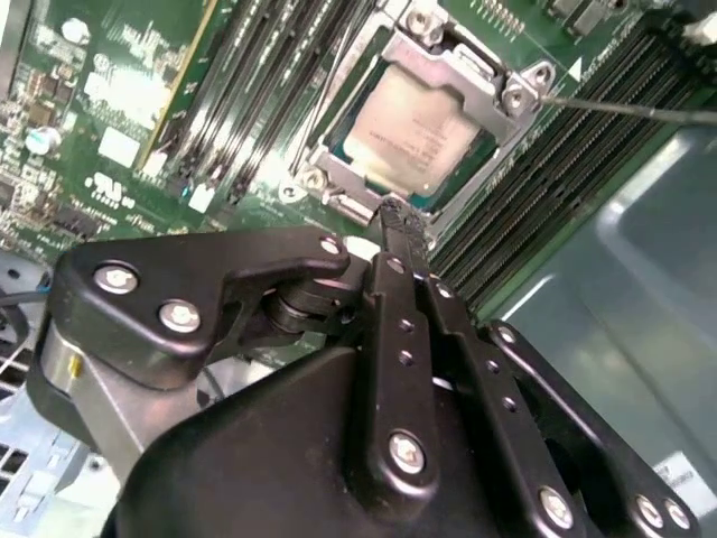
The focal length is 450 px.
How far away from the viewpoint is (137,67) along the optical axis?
0.162m

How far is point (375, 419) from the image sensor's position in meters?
0.065

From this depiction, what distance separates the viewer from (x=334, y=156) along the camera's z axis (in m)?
0.176

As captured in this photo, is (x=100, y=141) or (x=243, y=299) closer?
(x=243, y=299)

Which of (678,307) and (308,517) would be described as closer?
(308,517)

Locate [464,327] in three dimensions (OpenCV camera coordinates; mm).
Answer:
(27, 15, 111)

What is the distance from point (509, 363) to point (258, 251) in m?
0.066

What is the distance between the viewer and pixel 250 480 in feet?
0.182

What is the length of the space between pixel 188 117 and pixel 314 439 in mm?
142

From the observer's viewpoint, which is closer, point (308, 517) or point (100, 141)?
point (308, 517)

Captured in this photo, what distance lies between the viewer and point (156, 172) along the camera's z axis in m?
0.162

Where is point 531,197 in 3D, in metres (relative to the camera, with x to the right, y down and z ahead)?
(0.075, -0.030, 0.191)

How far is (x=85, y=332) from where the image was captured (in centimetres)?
6.6

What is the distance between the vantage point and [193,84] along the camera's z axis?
0.150 meters

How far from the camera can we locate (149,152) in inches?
5.98

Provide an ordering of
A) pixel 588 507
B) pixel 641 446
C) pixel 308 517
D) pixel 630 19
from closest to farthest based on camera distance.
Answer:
pixel 308 517
pixel 588 507
pixel 641 446
pixel 630 19

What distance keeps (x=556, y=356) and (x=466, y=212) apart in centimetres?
7.1

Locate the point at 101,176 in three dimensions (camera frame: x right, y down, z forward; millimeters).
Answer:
(-106, -38, 183)

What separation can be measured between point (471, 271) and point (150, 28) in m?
0.163

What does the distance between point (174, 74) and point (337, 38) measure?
0.062 metres

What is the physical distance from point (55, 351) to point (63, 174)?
0.143m

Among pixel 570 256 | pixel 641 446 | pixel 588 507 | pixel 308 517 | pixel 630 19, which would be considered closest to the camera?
pixel 308 517

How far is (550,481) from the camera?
70 millimetres
